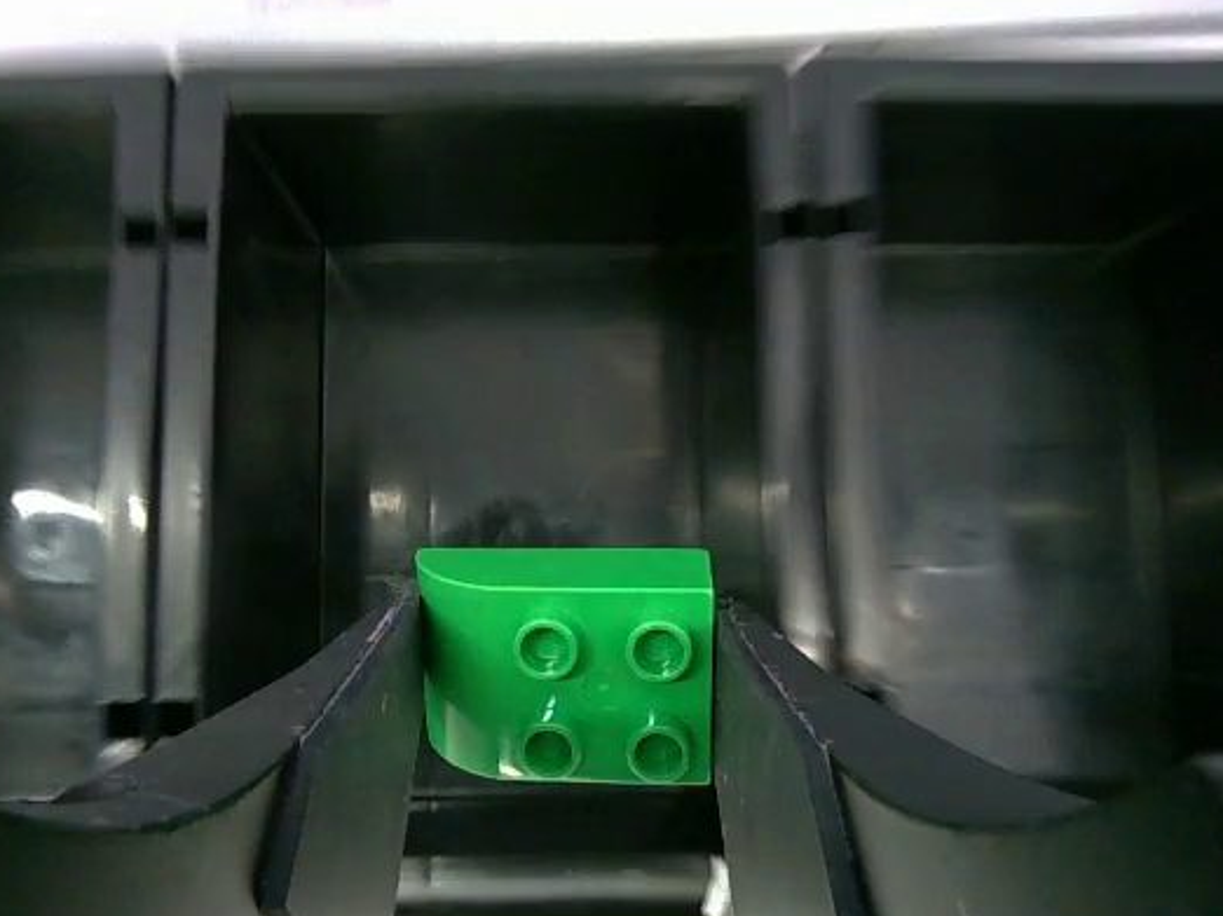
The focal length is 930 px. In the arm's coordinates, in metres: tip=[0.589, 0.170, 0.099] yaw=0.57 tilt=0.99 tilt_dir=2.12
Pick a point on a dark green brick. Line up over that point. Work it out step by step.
Dark green brick: pixel (568, 664)
Where the gripper would land: (563, 619)
Gap right in the picture: about 0.000 m
Gap up in the picture: about -0.005 m
Picture right, in the arm's axes = (cos(yaw), sin(yaw)) = (cos(0.57), sin(0.57)) = (0.842, 0.540)
Picture up, in the arm's axes = (-sin(yaw), cos(yaw)) = (-0.540, 0.842)
Move = gap right * picture right + gap up * picture up = 0.000 * (0.842, 0.540) + (-0.005) * (-0.540, 0.842) = (0.003, -0.004) m
Goal = tip + move = (0.589, 0.170) + (0.003, -0.004) = (0.592, 0.166) m
Length of the move = sqrt(0.003^2 + (-0.004)^2) = 0.005 m
Lined up to begin with (within 0.02 m)? 0.005 < 0.02, so yes
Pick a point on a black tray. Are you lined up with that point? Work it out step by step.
Black tray: pixel (502, 97)
Where the gripper would land: (563, 619)
Gap right in the picture: about -0.011 m
Gap up in the picture: about 0.099 m
Picture right, in the arm's axes = (cos(yaw), sin(yaw)) = (cos(0.57), sin(0.57)) = (0.842, 0.540)
Picture up, in the arm's axes = (-sin(yaw), cos(yaw)) = (-0.540, 0.842)
Move = gap right * picture right + gap up * picture up = -0.011 * (0.842, 0.540) + 0.099 * (-0.540, 0.842) = (-0.063, 0.077) m
Goal = tip + move = (0.589, 0.170) + (-0.063, 0.077) = (0.526, 0.247) m
Length of the move = sqrt((-0.063)^2 + 0.077^2) = 0.099 m
Lined up (within 0.02 m)? 0.099 >= 0.02, so no
